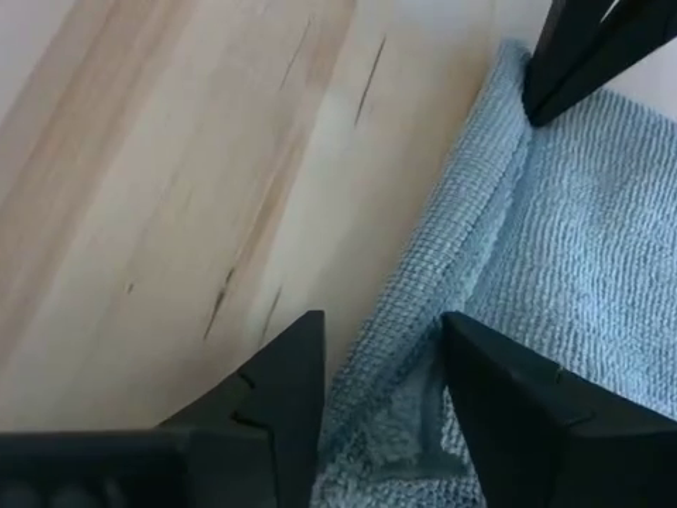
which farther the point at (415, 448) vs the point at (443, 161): the point at (443, 161)
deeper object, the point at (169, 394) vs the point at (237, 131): the point at (237, 131)
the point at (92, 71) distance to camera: 12.4 cm
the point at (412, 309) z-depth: 11.1 cm
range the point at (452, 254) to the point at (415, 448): 4.8 cm
